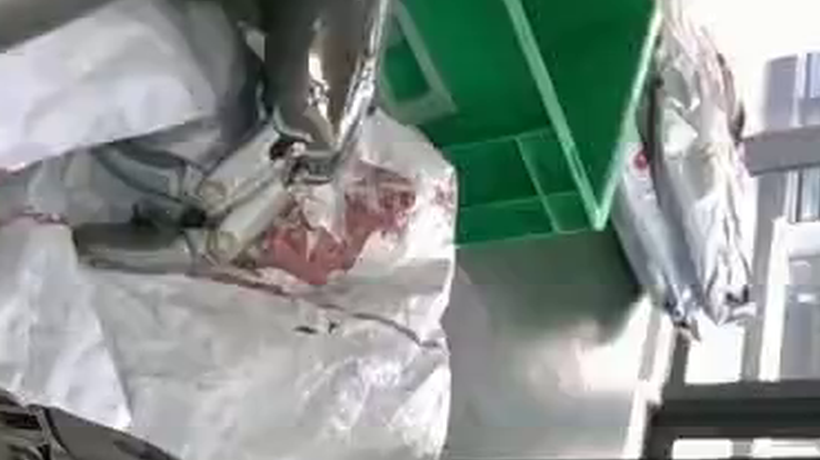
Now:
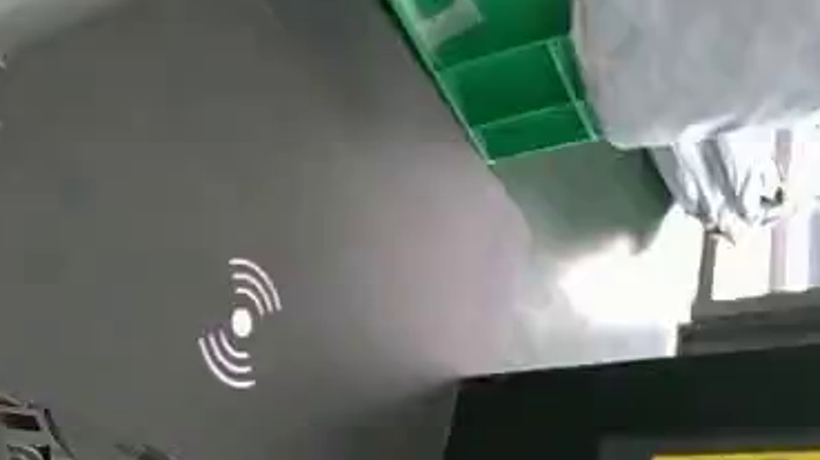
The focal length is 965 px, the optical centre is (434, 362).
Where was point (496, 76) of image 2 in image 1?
[469, 165]
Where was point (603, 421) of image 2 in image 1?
out of view
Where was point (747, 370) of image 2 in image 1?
out of view
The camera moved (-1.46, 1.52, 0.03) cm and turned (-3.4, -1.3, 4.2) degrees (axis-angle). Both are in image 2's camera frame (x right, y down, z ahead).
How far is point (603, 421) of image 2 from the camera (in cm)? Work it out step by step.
Same point in image 1: out of view, so can't triangulate
Estimated depth ≈ 46.5 cm
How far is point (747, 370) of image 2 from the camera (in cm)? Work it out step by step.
Same point in image 1: out of view, so can't triangulate
Estimated depth ≈ 44.5 cm
